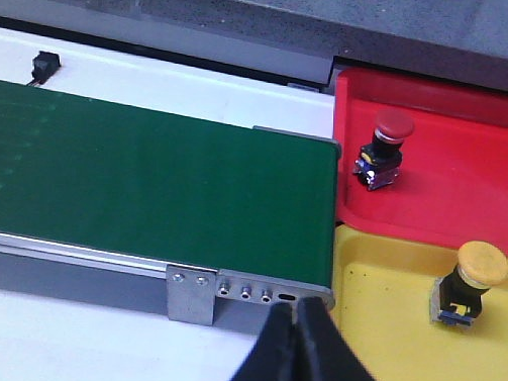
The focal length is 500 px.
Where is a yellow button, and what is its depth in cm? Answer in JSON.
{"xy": [483, 262], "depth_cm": 36.0}
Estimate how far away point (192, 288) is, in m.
0.341
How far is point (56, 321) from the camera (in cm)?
36.1
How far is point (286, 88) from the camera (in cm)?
59.7
